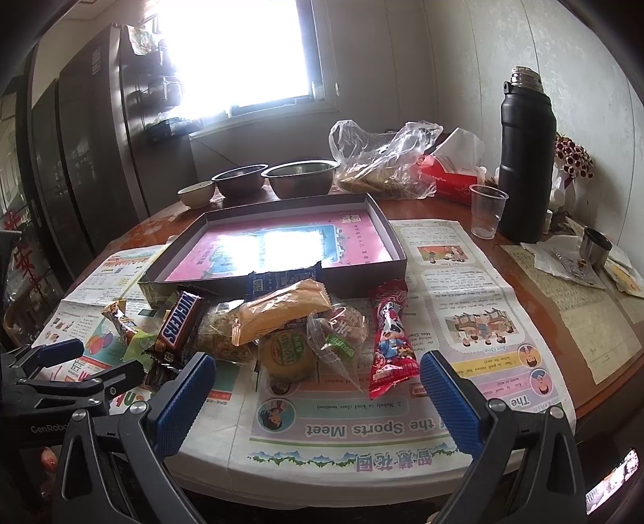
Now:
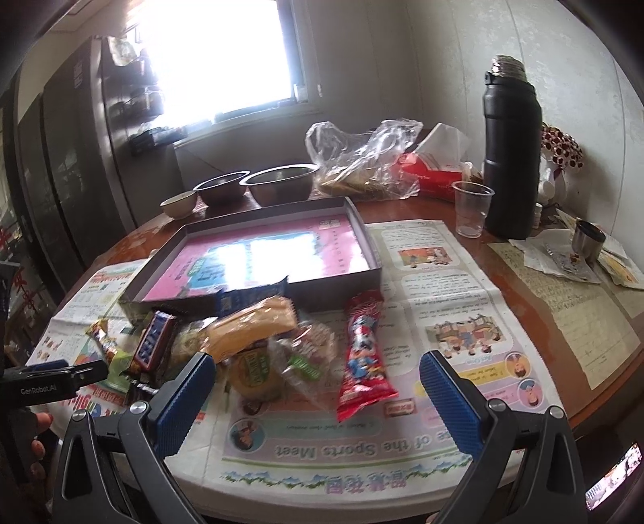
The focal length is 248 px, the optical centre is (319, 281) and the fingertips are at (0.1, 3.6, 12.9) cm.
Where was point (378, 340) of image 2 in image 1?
[404, 326]
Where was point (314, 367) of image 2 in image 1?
[349, 345]
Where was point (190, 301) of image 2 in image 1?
[218, 283]
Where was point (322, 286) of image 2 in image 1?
[351, 273]
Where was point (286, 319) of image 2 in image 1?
[322, 300]
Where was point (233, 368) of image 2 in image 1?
[265, 348]
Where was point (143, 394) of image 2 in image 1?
[167, 373]
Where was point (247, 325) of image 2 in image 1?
[284, 305]
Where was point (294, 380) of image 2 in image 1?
[330, 357]
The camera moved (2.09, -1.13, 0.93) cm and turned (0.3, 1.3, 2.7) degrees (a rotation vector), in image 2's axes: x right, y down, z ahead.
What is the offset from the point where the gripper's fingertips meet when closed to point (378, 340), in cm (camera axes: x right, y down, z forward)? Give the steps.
In image 1: (404, 326)
Lens distortion: too large to triangulate
Depth ≈ 20.0 cm
Right of the camera ≈ 5.0 cm
Down from the camera ≈ 4.9 cm
From the fingertips = (right, down, depth) - fingertips = (5.0, 4.9, 20.0) - (0.1, 3.6, 12.9) = (4.9, 1.3, 7.1) cm
Would closing now pinch that exact spot? no
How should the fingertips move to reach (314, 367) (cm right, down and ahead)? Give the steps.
In image 1: (349, 345)
Lens distortion: small
With the camera's turn undone = (349, 345) rotated by (-0.3, -1.3, -2.7) degrees = (346, 345)
Shift in x = 346 - 314 = 32 px
Pixels from centre = 346 - 319 = 27 px
Depth = (focal length * move right - pixels from centre * move ahead) / shift = (248 * 2.09 - 27 * 0.93) / 32 = (518.32 - 25.11) / 32 = 493.21 / 32 = 15.4 cm
Right of the camera ≈ -0.3 cm
Down from the camera ≈ 5.5 cm
From the fingertips = (right, down, depth) - fingertips = (-0.3, 5.5, 15.4) - (0.1, 3.6, 12.9) = (-0.4, 1.9, 2.5) cm
Would closing now pinch that exact spot? no
